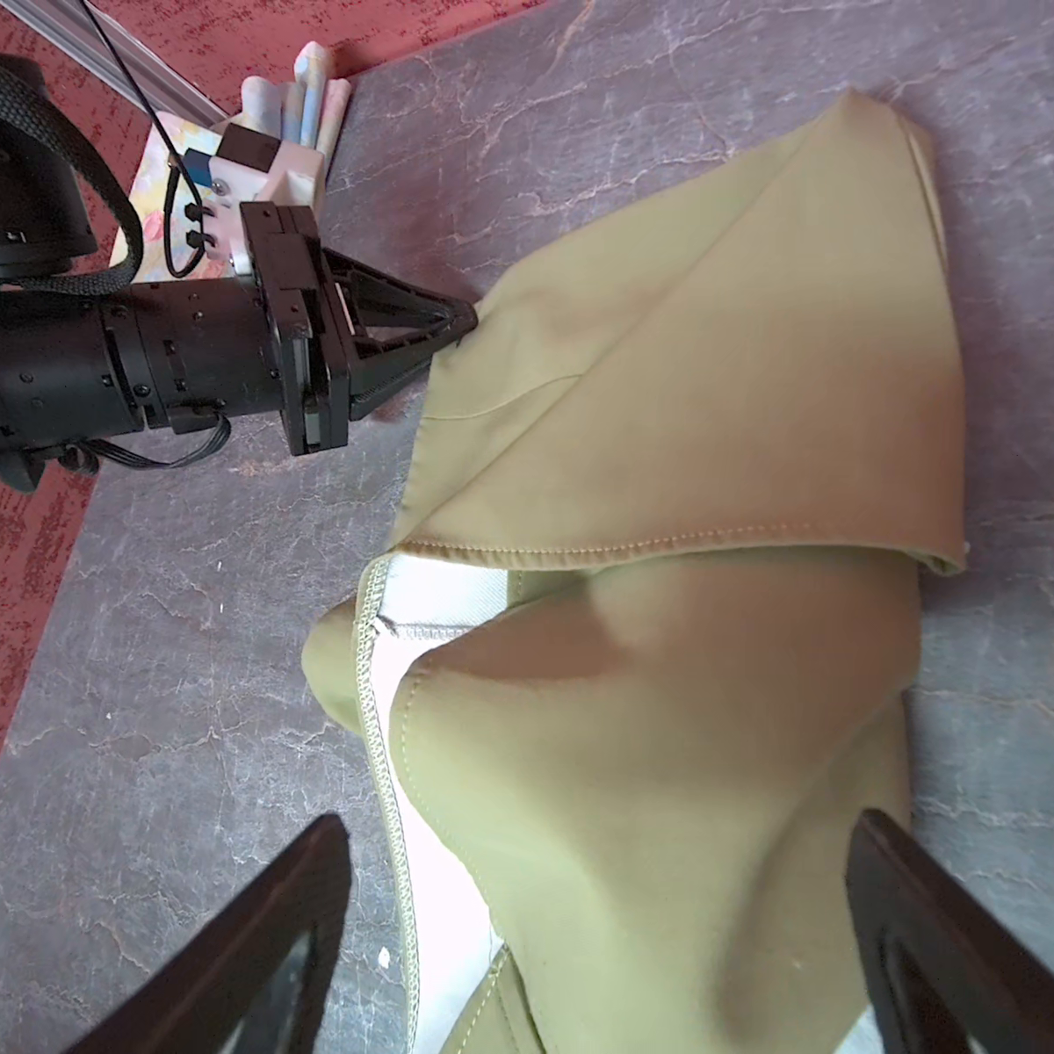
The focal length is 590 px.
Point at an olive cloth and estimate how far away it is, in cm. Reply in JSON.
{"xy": [737, 342], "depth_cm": 20.5}
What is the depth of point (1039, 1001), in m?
0.06
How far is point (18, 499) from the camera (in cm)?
53.7
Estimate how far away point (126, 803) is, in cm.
39.2
